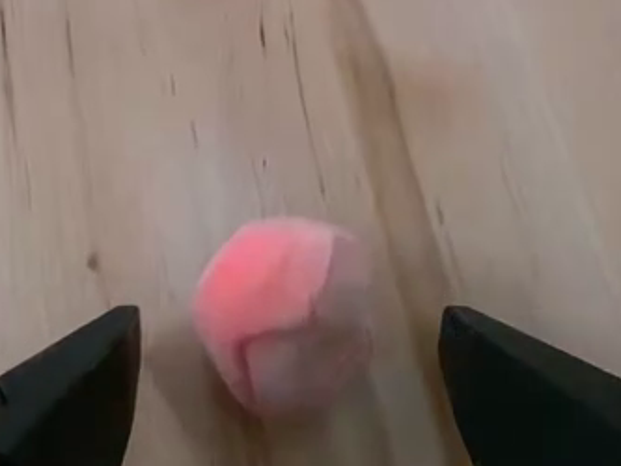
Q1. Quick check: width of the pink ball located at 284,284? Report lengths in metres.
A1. 0.027 metres.

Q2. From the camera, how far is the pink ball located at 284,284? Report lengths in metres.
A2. 0.087 metres.

